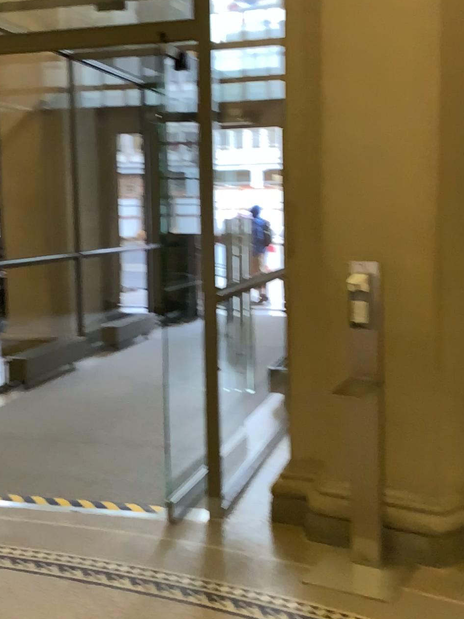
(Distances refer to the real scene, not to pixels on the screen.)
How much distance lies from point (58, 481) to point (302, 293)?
6.10ft

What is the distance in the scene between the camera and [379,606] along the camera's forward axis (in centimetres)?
313

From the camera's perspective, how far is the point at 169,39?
397cm

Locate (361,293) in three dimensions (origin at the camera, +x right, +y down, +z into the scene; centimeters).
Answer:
(59, -7, 359)

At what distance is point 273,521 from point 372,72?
7.27 ft

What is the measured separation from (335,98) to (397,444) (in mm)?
1615

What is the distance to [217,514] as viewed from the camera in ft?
12.9

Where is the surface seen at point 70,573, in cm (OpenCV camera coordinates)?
(-71, 115, 348)

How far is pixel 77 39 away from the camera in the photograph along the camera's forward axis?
398 centimetres

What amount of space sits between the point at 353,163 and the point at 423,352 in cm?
91

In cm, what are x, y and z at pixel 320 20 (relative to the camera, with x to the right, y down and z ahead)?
(41, -133, 356)

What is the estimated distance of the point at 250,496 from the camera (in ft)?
14.0

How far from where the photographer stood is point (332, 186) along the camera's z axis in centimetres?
363

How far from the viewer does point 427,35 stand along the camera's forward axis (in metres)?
3.34

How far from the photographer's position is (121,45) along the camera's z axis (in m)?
4.01

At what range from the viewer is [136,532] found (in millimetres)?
3899
